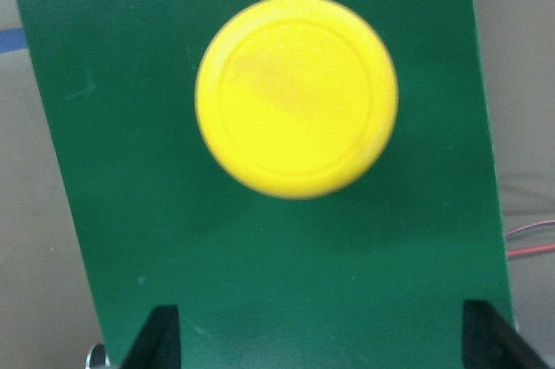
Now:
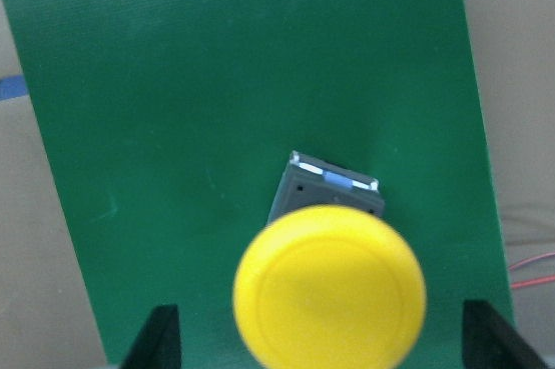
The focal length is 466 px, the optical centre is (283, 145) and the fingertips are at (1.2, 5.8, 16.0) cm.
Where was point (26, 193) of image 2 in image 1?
[21, 148]
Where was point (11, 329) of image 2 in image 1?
[2, 288]
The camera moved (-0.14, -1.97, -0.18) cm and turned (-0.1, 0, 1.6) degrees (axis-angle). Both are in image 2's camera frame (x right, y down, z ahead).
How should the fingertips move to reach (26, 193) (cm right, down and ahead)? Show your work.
Same point in image 1: (21, 148)
Lens distortion: small
Without the rotation = (21, 148) rotated by (0.1, 0, -1.6) degrees = (21, 155)
Shift in y = 155 − 193 = -38 px
Pixels from centre = 155 − 145 = 10 px
Depth = (focal length × move down − pixels from centre × move ahead) / shift = (466 × (-1.97) − 10 × (-0.18)) / (-38) = (-918.02 − (-1.8)) / (-38) = -916.22 / (-38) = 24.1 cm
Right of the camera = (x − centre x) × depth / focal length = (26 − 283) × 24.1 / 466 = -13.3 cm
Down from the camera = (y − centre y) × depth / focal length = (193 − 145) × 24.1 / 466 = 2.5 cm
From the fingertips = (right, down, depth) − fingertips = (-13.3, 2.5, 24.1) − (1.2, 5.8, 16.0) = (-14.5, -3.3, 8.1) cm
Would the fingertips close on that exact spot? no
